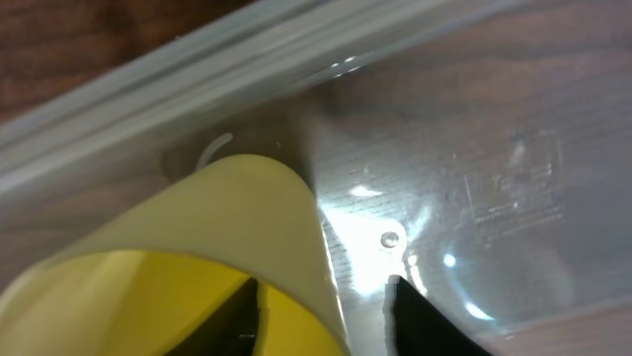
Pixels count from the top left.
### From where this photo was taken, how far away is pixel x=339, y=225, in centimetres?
15.3 centimetres

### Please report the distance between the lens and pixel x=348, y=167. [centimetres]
14.3 centimetres

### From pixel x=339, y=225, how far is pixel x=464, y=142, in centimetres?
6.7 centimetres

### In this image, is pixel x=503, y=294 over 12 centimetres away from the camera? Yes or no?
yes

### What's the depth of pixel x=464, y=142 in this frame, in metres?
0.139 metres

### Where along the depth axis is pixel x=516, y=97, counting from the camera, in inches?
5.2 inches

